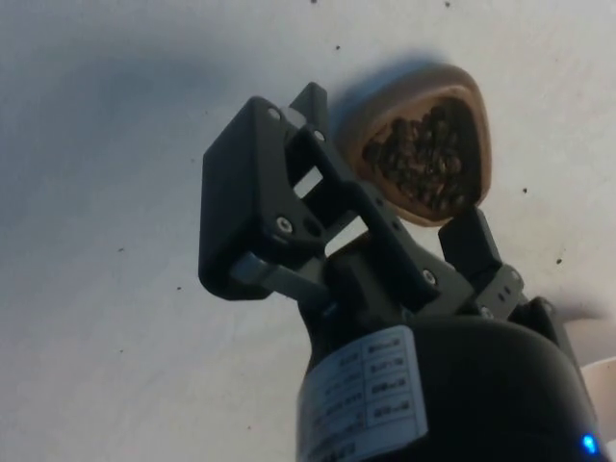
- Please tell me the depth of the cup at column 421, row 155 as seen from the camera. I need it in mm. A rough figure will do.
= 306
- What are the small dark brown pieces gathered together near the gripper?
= They look like coffee beans
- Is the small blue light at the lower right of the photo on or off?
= On
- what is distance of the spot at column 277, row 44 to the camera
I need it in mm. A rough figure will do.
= 267
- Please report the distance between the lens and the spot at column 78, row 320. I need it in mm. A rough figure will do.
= 362
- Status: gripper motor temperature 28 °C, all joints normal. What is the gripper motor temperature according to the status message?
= 28 °C
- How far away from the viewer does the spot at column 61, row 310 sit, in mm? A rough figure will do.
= 354
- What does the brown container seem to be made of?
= It seems to be made of ceramic or plastic.
